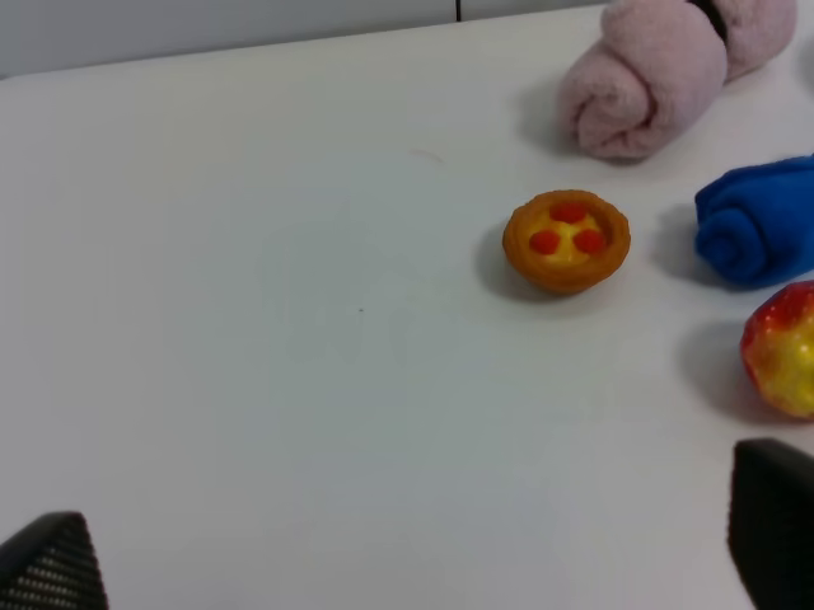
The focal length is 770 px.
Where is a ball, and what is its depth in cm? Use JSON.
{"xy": [782, 350], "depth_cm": 37.6}
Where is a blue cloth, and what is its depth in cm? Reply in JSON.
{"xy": [758, 221], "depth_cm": 42.4}
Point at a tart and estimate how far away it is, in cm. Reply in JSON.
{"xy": [567, 238], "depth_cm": 45.8}
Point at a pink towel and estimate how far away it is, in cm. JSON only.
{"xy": [663, 69], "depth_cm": 47.6}
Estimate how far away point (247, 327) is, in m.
0.475
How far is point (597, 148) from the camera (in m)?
0.533
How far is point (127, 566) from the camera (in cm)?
38.5
